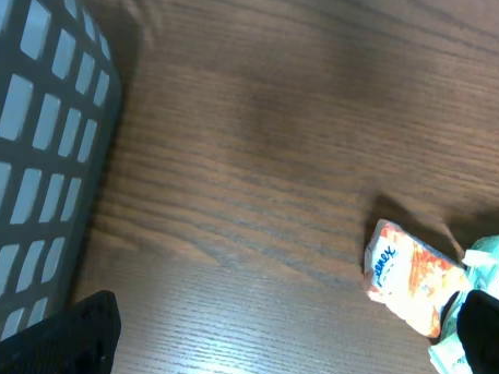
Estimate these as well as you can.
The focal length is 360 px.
Give me the fingertip distance to the snack at (414,278). Give it in centimetres. No need to be exact.
Answer:
15 cm
